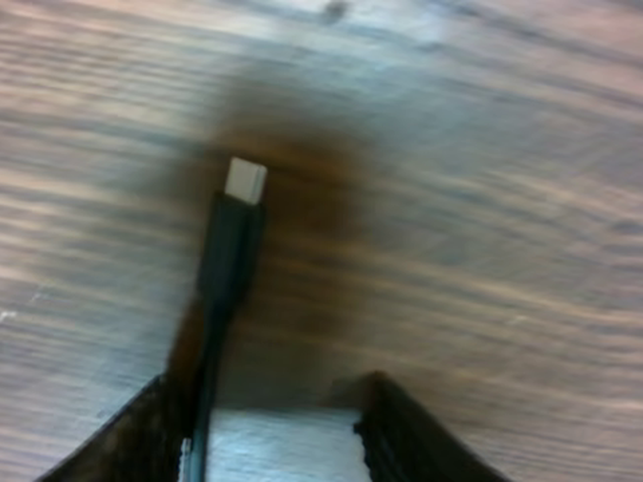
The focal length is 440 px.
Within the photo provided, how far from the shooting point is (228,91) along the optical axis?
8.4 cm

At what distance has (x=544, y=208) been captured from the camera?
0.09m

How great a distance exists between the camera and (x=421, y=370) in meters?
0.10

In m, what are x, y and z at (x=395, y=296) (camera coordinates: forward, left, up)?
(0.095, -0.016, -0.012)

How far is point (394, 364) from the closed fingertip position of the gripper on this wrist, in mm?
25

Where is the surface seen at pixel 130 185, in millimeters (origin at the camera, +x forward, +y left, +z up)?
(86, 39, 11)

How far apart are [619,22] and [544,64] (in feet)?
0.05

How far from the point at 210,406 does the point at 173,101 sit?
0.218 feet

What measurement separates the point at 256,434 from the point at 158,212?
5.5cm

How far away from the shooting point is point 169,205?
0.288 feet

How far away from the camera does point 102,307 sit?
9.1 cm

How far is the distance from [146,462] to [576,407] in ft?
0.30

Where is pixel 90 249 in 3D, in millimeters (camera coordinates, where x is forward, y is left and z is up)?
(89, 49, -2)

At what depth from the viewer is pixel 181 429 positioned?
0.08 meters

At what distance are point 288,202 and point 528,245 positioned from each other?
0.05m

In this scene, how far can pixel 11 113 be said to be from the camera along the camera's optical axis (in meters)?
0.08

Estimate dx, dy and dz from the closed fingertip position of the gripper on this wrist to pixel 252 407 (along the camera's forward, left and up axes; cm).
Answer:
(0.3, 0.8, -0.3)

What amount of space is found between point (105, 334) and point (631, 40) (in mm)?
122

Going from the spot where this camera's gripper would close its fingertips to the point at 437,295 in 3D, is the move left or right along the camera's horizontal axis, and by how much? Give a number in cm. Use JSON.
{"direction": "right", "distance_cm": 3.3}

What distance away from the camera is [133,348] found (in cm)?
9.3

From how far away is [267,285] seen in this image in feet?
0.30
